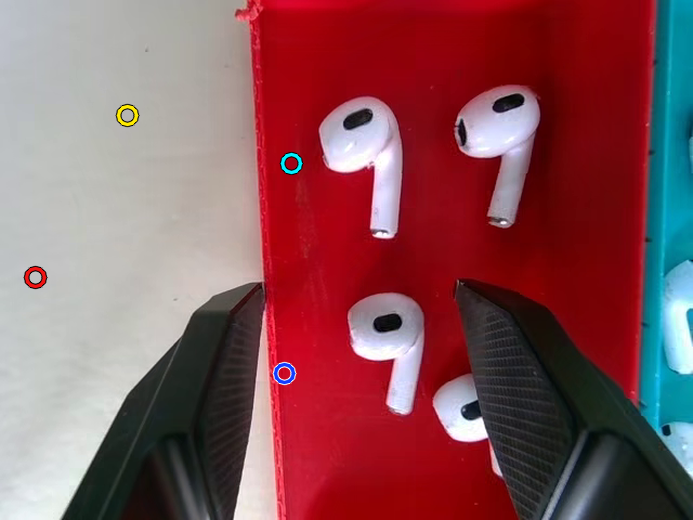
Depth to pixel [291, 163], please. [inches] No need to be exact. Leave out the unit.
4
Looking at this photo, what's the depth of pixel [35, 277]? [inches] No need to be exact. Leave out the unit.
5
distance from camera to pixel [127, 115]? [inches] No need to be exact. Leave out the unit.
5
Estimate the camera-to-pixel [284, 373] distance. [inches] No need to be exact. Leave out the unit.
5
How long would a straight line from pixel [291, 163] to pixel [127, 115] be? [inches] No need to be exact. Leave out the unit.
2
